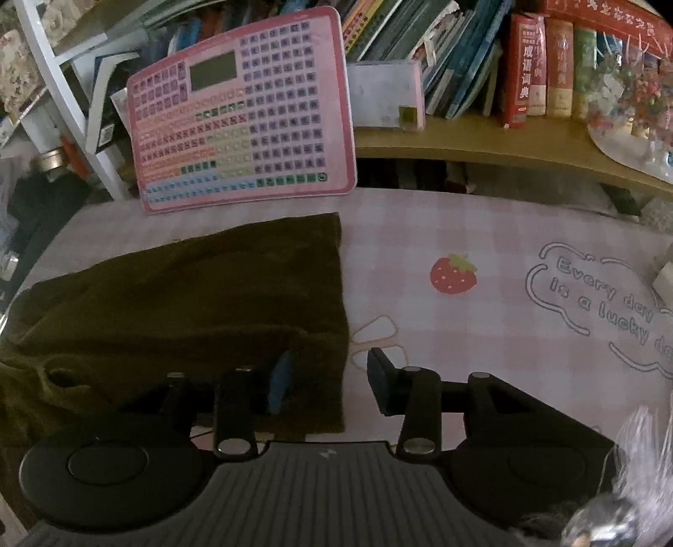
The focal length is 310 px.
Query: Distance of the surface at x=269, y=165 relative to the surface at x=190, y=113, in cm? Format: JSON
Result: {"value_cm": 12.9}
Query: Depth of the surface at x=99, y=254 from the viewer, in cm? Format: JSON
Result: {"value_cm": 37.8}
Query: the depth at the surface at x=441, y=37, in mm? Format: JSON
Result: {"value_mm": 239}
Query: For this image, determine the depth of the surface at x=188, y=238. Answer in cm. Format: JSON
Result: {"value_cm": 33.9}
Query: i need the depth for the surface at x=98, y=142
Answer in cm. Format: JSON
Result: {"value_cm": 36.7}
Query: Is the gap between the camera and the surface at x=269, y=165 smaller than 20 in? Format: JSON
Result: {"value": true}
